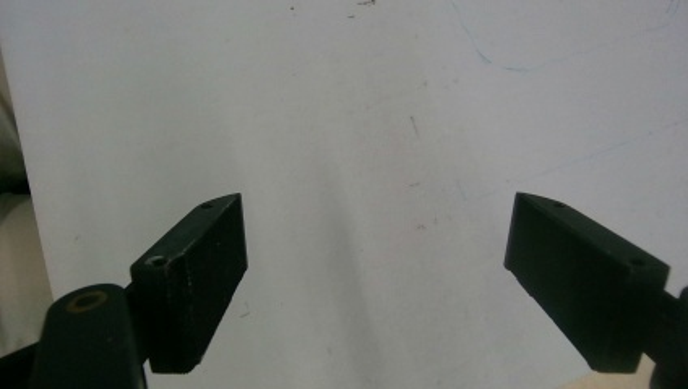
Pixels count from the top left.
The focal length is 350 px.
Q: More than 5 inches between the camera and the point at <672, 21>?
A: Yes.
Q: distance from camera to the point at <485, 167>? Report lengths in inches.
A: About 9.1 inches.
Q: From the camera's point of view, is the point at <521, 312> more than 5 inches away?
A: Yes.
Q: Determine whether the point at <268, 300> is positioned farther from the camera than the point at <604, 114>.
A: No.
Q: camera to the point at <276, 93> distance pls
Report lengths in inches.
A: About 9.1 inches.
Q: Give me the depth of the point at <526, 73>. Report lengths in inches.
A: About 9.7 inches.
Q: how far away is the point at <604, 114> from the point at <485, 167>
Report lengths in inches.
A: About 3.9 inches.
